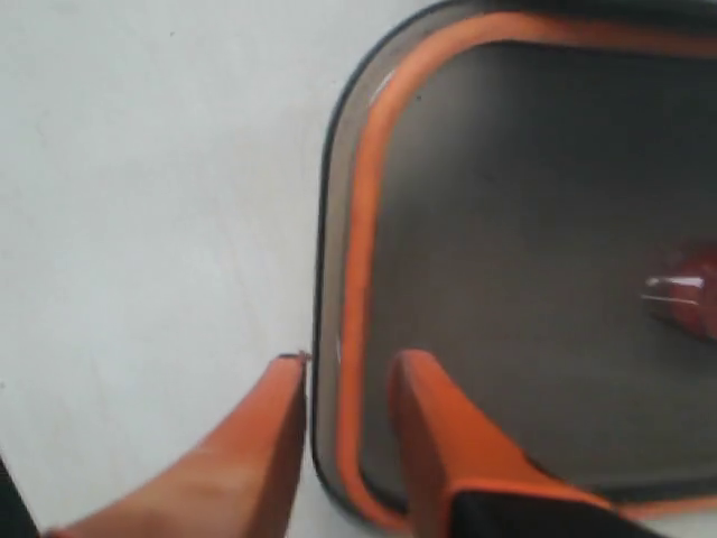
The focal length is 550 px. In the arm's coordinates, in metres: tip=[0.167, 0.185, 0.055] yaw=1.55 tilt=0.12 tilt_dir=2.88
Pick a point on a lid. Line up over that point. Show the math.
Lid: at (528, 224)
Where the gripper would land: (349, 319)
Error right in the picture ≈ 0.060 m
Error up in the picture ≈ 0.024 m
Picture right, in the arm's axes = (cos(yaw), sin(yaw)) = (cos(1.55), sin(1.55)) = (0.021, 1.000)
Picture up, in the arm's axes = (-sin(yaw), cos(yaw)) = (-1.000, 0.021)
Move = error right * picture right + error up * picture up = 0.060 * (0.021, 1.000) + 0.024 * (-1.000, 0.021) = (-0.023, 0.061) m
Target = tip + move = (0.167, 0.185) + (-0.023, 0.061) = (0.144, 0.246) m
Distance to move = sqrt((-0.023)^2 + 0.061^2) = 0.065 m
Lined up before the move (within 0.02 m)? 0.065 >= 0.02, so no
